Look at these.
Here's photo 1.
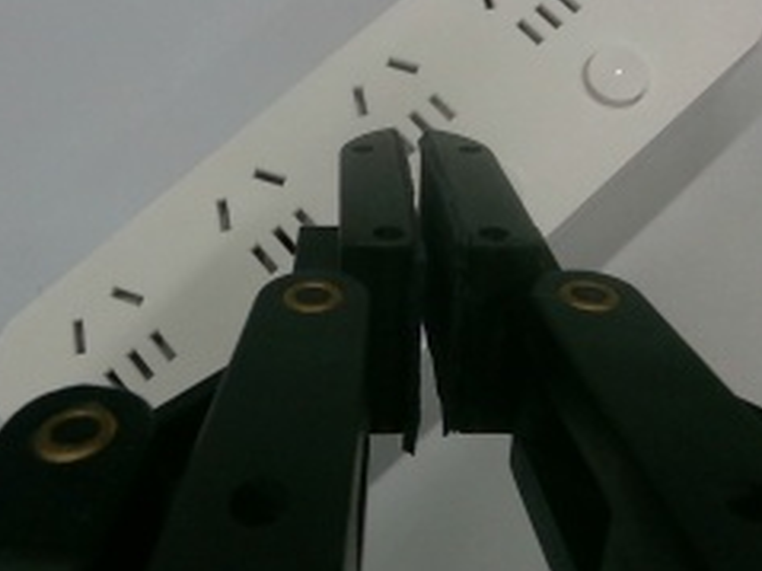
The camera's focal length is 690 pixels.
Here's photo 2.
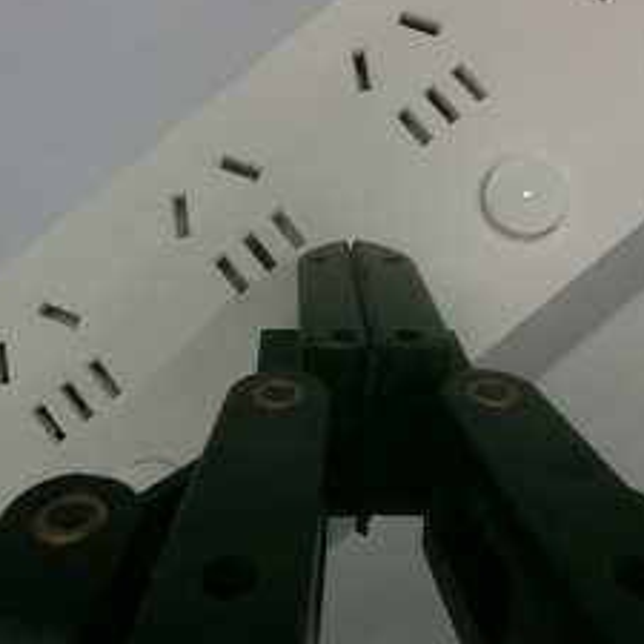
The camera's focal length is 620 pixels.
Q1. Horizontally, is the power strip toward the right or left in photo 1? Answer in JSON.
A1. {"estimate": "right"}

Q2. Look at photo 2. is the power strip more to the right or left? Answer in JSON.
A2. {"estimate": "left"}

